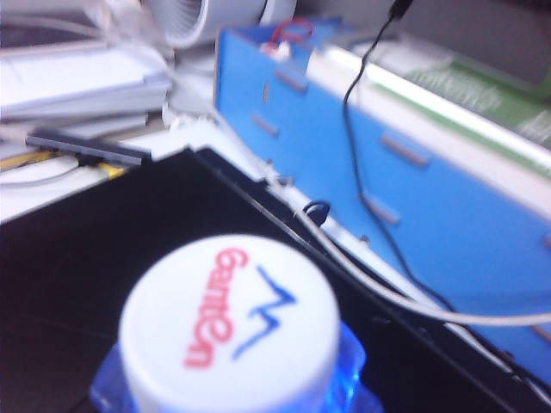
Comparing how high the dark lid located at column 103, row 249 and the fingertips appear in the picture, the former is higher.
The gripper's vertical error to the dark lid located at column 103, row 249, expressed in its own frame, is 3.7 inches down.
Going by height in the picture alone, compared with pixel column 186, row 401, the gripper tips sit higher.
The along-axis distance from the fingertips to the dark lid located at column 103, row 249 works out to 6.3 inches.
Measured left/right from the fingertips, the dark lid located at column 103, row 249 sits 4.8 inches to the left.
